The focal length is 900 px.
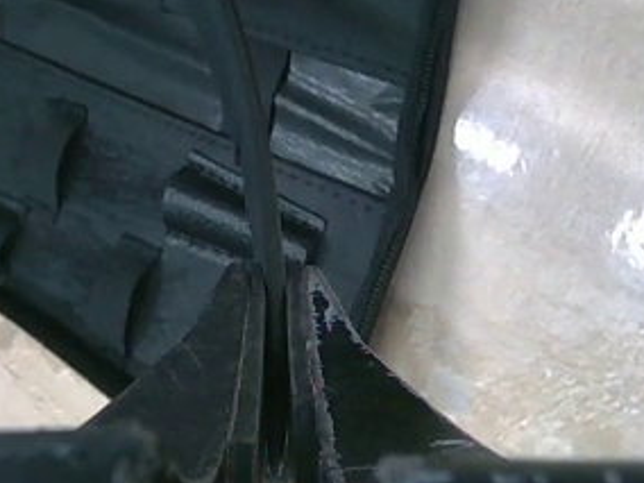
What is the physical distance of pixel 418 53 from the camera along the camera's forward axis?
22.5 centimetres

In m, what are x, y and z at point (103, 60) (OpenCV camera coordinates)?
(-0.074, -0.062, 0.297)

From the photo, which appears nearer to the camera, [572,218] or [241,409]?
[241,409]

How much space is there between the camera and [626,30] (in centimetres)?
20.4

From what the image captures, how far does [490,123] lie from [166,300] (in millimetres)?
118

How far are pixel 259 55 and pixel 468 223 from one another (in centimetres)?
7.8

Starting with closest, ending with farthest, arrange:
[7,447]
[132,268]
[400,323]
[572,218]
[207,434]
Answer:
[7,447] < [207,434] < [572,218] < [400,323] < [132,268]

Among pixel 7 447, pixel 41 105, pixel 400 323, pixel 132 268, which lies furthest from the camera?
pixel 41 105

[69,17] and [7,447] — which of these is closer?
[7,447]

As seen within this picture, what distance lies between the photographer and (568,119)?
21.8 centimetres

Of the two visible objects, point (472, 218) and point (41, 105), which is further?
point (41, 105)

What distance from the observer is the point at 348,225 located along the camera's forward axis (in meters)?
0.250

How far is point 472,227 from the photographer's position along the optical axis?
241mm

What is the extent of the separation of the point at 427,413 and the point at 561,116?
149 millimetres

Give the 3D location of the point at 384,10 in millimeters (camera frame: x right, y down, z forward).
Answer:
(16, -60, 230)

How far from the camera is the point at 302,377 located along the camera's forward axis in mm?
95

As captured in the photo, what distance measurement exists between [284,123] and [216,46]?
0.032m

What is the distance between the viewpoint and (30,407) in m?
0.391

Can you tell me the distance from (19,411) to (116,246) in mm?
147

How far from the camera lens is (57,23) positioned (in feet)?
1.008

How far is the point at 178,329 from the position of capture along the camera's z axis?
28.0cm

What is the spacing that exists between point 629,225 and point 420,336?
0.230ft

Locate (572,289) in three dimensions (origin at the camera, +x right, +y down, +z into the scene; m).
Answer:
(0.063, 0.012, 0.229)
